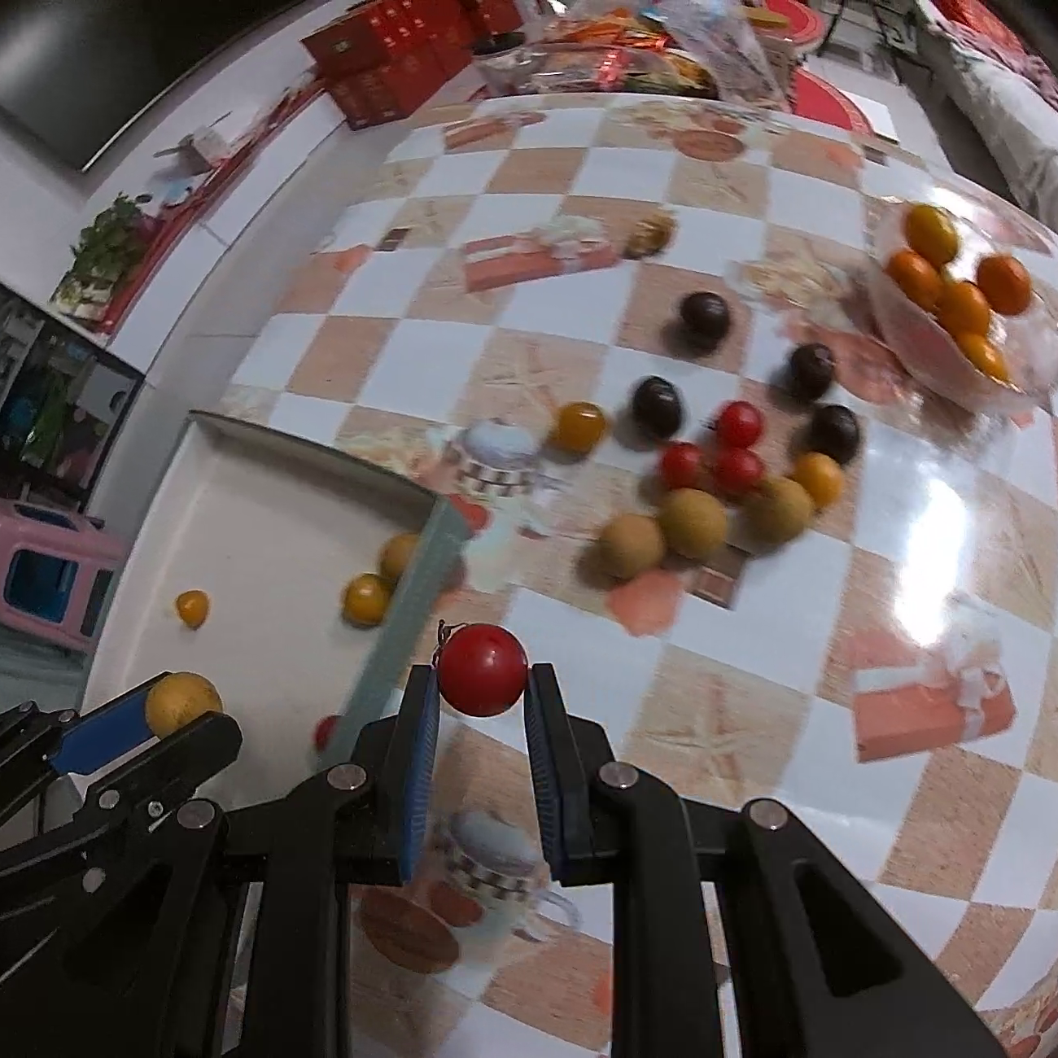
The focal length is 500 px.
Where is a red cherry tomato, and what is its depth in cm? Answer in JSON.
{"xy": [479, 662], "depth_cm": 11.6}
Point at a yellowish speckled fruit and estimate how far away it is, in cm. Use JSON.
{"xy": [181, 696], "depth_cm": 13.1}
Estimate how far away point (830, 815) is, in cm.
14.0
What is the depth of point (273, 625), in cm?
24.7
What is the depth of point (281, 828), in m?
0.07
